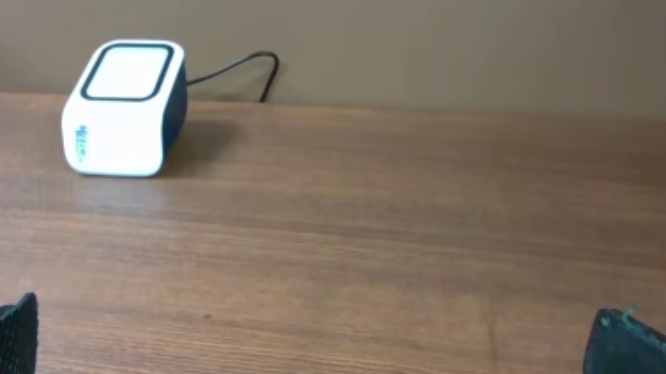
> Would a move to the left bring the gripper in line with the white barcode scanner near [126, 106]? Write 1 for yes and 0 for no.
1
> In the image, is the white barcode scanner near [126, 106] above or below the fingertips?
above
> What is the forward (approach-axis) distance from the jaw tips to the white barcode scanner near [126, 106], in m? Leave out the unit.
0.374
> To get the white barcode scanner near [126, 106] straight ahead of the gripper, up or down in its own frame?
down
